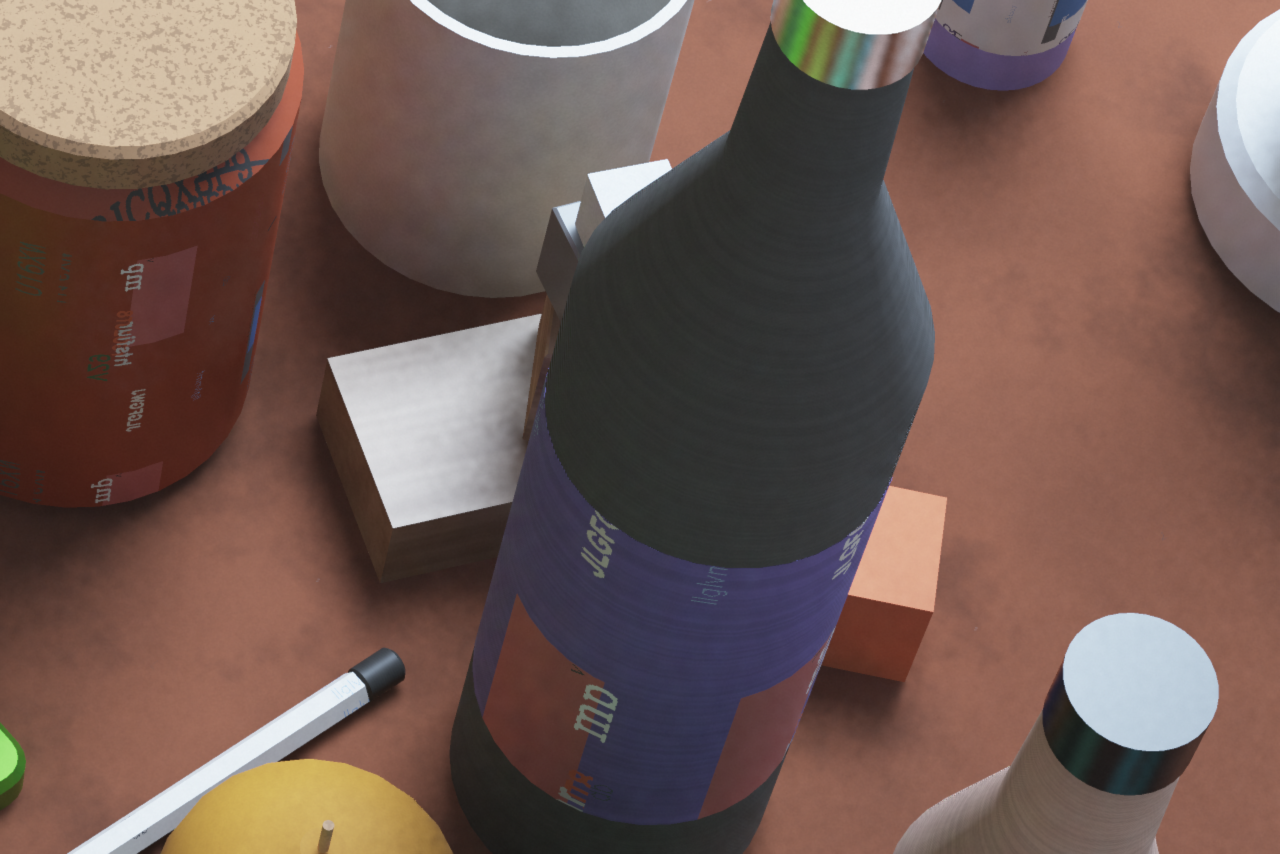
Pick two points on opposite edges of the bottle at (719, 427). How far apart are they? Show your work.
Physical size ≈ 7.5 cm
Endpoints: (545, 380), (892, 474)
Size in the image = √((892 − 545)² + (474 − 380)²) = 360 px
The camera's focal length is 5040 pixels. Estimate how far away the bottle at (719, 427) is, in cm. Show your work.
Distance from the camera = focal length × physical size ÷ size in the image = 5040 × 7.5 ÷ 360 = 105.0 cm
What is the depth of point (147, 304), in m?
1.13
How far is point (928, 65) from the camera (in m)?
1.32
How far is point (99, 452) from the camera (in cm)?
117.5
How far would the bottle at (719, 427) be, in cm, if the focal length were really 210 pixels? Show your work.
Distance from the camera = focal length × physical size ÷ size in the image = 210 × 7.5 ÷ 360 = 4.4 cm
